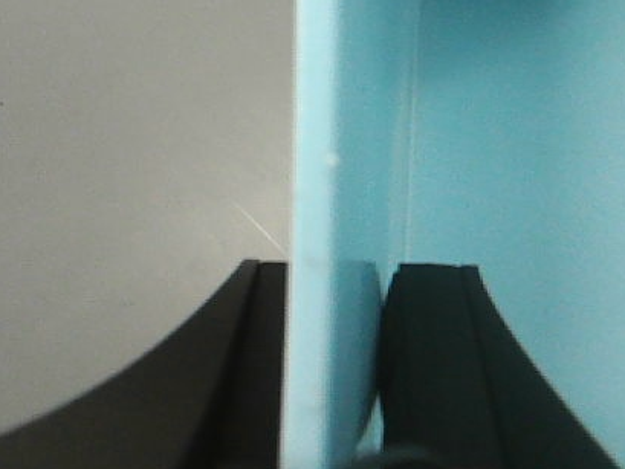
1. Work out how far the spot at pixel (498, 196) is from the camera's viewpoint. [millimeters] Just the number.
202
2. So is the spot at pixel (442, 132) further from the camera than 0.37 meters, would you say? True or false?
False.
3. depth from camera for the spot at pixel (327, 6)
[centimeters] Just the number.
8.3
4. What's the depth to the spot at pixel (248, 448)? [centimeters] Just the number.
7.8
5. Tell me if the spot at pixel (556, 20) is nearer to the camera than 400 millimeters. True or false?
True.
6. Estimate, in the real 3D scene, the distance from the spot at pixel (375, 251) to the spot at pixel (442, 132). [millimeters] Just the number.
86
